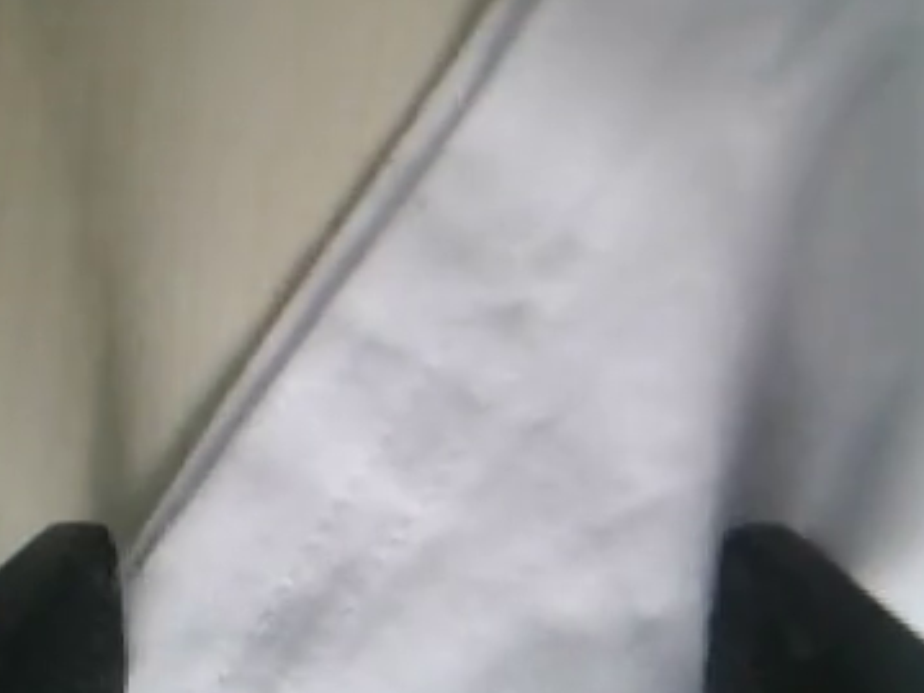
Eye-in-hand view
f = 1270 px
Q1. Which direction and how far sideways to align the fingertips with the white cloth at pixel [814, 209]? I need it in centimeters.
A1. 3.7 centimeters to the right

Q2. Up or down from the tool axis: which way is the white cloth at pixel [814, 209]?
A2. up

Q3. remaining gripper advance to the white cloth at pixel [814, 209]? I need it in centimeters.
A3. 1.3 centimeters

